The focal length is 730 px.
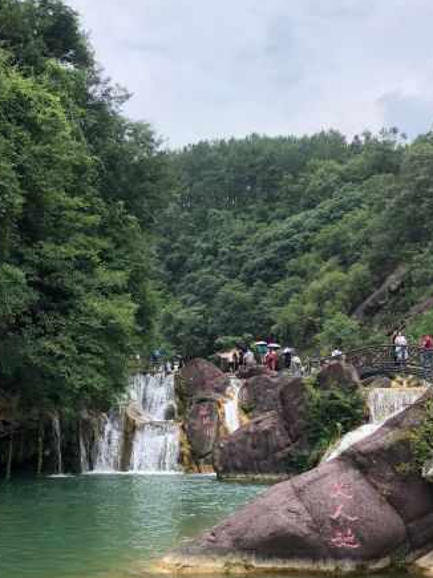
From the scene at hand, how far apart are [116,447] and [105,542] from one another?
14943 mm

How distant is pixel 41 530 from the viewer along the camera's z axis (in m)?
12.8

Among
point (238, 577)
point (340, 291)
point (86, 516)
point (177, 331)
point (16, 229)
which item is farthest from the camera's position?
point (177, 331)

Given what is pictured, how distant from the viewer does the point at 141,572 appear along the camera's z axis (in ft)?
30.9

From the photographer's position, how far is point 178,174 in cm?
3269

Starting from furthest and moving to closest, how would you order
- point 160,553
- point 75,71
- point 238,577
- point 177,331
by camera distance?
point 177,331 > point 75,71 > point 160,553 > point 238,577

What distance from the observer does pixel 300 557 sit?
360 inches

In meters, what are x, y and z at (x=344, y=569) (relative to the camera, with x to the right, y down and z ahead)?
(1.62, 3.53, 9.03)

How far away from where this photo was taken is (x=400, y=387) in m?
24.8

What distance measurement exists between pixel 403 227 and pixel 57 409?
34.2 m

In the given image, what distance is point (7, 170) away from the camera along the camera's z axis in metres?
17.8

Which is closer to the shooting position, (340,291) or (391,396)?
(391,396)

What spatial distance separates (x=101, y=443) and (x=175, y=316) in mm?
37632

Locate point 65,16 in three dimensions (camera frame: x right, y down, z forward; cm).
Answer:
(-569, -1021, 2857)

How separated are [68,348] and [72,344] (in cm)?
16

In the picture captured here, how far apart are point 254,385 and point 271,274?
39.1 metres

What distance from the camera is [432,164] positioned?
4885 cm

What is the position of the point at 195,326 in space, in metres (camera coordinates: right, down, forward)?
(-1.75, 3.17, 62.19)

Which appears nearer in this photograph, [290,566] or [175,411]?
[290,566]

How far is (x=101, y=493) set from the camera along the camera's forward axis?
18.5 m

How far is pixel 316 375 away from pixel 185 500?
24.7 feet

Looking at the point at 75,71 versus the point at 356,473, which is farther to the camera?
the point at 75,71

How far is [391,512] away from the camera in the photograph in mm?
9493
